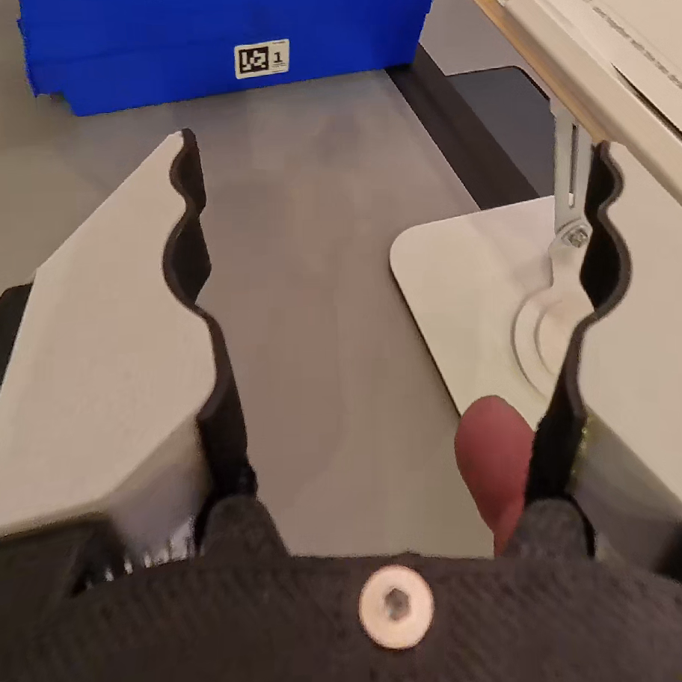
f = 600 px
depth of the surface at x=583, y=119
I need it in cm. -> 21.3
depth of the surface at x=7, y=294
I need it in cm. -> 9.1
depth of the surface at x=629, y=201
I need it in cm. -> 9.9
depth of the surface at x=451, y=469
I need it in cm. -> 30.8
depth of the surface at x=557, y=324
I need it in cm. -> 33.9
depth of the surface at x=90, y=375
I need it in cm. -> 8.0
